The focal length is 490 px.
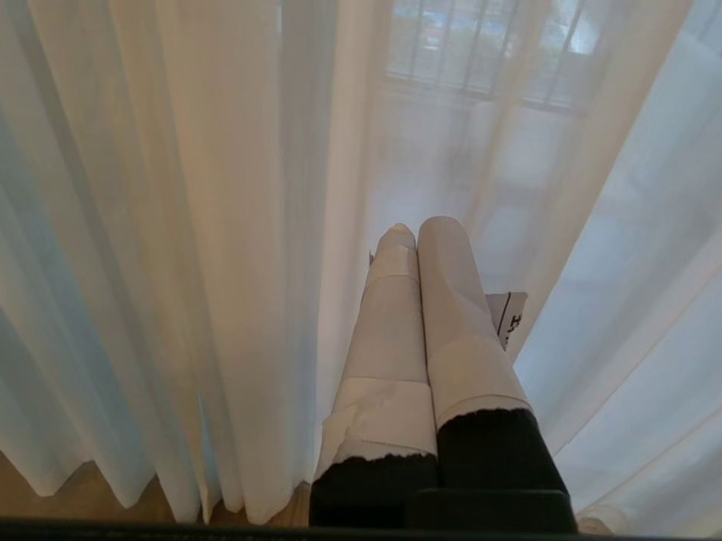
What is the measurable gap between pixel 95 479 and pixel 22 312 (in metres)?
0.583

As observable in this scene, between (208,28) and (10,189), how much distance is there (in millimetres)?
331

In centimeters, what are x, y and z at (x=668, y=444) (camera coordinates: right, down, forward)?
(50.7, 28.7, 76.9)

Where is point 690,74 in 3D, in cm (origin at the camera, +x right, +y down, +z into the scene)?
(27.8, -16.6, 39.5)

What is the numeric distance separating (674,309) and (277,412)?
573 mm

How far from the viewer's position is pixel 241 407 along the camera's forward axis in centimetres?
74.4

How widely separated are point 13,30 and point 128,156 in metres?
0.121

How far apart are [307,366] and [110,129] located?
16.65 inches

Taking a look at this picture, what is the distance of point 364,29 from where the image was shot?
382 mm

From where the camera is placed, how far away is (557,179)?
46.5cm

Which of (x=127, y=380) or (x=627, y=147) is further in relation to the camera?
(x=127, y=380)

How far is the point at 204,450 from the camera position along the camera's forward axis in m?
0.820

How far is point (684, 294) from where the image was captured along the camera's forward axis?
51.7cm

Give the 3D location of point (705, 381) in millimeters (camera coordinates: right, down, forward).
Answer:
(480, 155, 651)

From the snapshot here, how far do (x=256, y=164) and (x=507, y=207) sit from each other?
25.8cm

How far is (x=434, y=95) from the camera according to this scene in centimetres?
44.0

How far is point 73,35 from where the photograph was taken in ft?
1.248

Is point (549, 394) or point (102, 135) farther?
point (549, 394)

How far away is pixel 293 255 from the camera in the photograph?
0.564 m

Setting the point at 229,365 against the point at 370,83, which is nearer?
the point at 370,83

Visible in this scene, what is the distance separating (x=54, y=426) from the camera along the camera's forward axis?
0.973m
